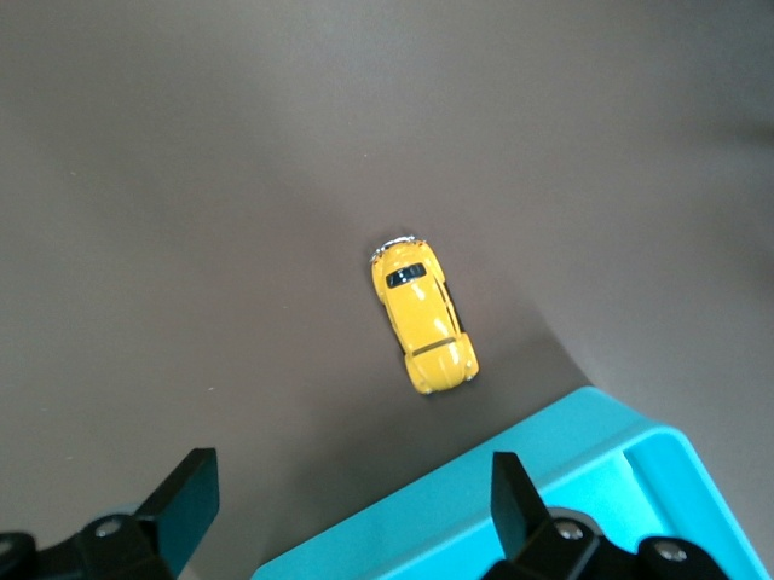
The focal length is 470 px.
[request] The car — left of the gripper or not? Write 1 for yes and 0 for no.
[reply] 0
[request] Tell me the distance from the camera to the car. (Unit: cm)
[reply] That's 30.2 cm.
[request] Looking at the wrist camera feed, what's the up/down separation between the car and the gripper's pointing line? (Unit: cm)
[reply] Offset is 5.0 cm up.
